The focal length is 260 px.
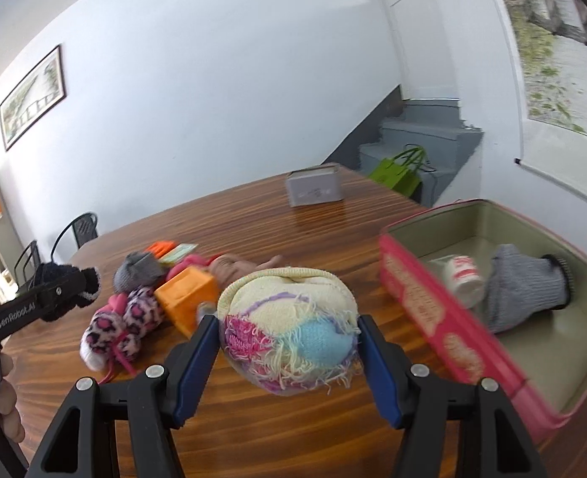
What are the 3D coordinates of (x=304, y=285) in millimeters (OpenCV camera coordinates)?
(5, 20, 109)

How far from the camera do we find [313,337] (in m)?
0.091

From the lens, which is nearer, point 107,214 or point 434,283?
point 434,283

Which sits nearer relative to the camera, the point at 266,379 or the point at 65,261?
the point at 266,379

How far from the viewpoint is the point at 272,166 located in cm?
193.3

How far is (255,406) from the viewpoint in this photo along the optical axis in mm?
170

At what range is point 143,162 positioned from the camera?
176.5 cm

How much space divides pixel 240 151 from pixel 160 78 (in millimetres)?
898

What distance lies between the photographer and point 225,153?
1.840 m

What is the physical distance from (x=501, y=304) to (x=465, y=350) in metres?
0.064

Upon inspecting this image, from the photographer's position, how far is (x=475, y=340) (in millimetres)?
124

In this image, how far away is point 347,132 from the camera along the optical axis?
187.8 cm

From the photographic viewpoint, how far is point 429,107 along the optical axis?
1468 millimetres

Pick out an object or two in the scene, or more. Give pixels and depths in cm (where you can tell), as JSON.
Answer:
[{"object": "wooden table", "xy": [274, 441], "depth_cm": 14.0}, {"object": "cream sock ball", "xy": [287, 331], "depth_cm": 9.2}, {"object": "pink tin", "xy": [430, 302], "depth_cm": 17.7}, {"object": "orange cube", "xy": [186, 299], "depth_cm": 23.0}, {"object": "grey sock", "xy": [527, 287]}, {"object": "leopard-print sock", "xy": [123, 329], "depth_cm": 22.7}]

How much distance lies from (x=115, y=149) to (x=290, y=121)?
1442 mm

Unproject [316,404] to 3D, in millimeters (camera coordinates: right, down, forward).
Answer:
(18, 122, 163)

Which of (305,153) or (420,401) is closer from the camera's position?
(420,401)

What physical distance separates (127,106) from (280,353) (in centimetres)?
223.9
